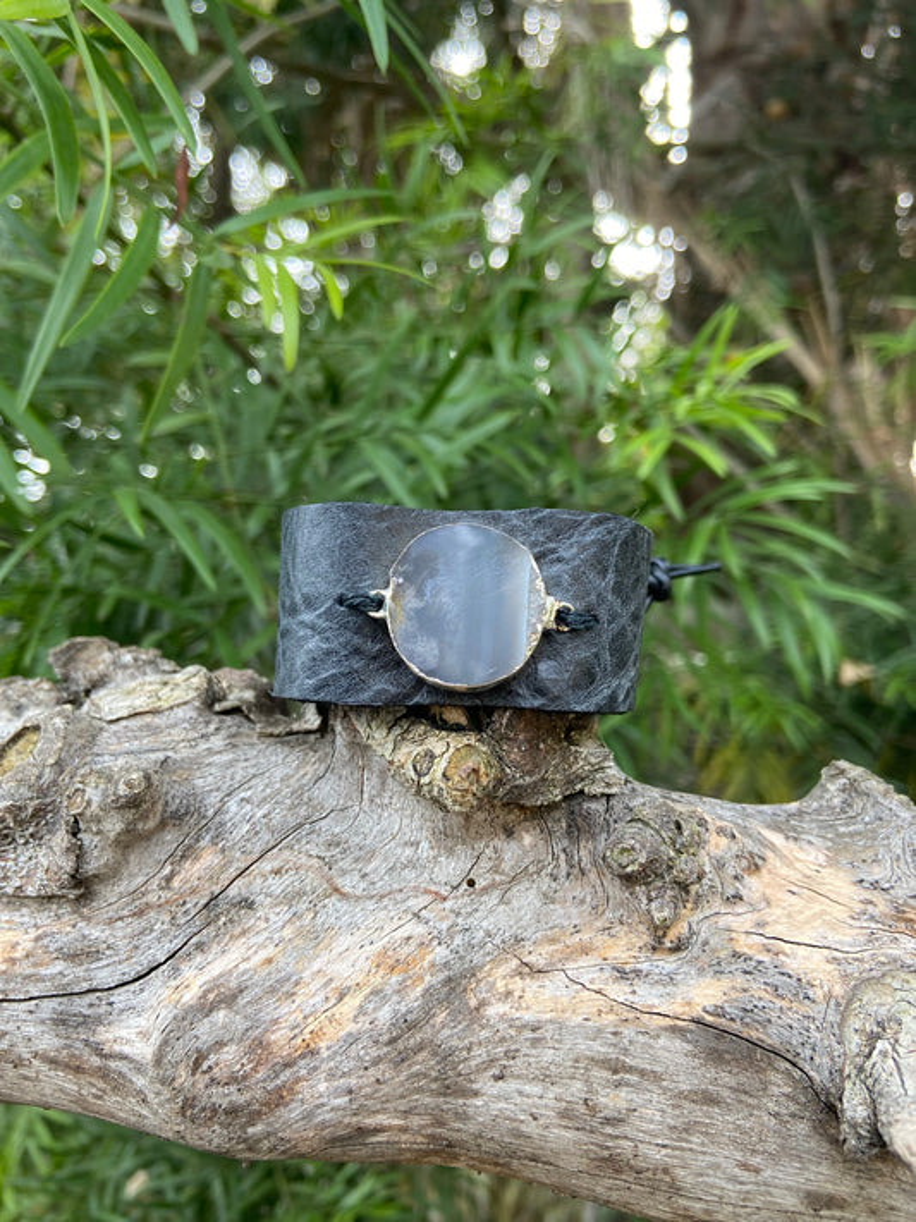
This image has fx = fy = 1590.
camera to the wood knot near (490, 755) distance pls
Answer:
about 10.5 inches
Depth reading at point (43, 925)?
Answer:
about 10.4 inches
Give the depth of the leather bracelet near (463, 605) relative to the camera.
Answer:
about 10.6 inches
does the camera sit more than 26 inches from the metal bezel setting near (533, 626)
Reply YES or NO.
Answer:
NO
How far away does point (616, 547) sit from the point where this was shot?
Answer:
about 11.0 inches
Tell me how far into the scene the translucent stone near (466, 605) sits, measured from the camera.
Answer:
about 10.6 inches
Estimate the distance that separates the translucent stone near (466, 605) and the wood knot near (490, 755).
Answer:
about 1.0 inches
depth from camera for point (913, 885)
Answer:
about 10.9 inches
